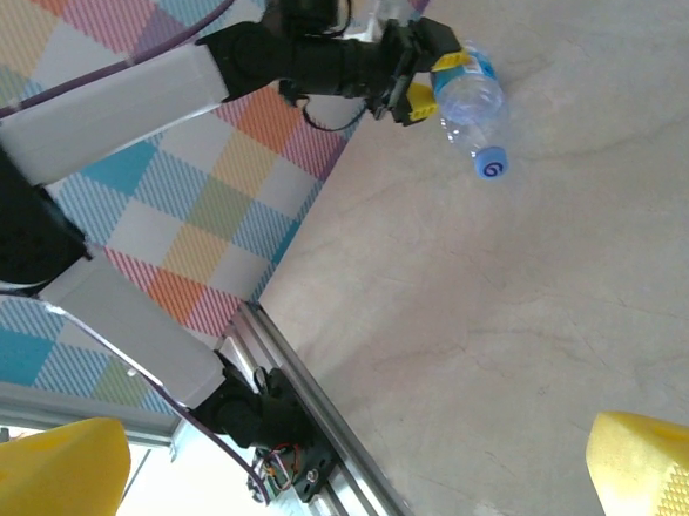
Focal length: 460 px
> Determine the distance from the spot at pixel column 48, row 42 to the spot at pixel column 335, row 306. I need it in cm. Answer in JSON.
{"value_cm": 51}
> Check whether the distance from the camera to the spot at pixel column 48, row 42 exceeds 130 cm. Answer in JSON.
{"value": false}
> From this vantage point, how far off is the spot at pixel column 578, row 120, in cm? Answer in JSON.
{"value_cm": 45}
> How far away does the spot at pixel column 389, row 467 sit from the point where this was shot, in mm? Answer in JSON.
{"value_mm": 456}
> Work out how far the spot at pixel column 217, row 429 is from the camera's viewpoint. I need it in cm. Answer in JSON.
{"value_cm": 50}
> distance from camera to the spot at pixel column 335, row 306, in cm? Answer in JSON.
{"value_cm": 63}
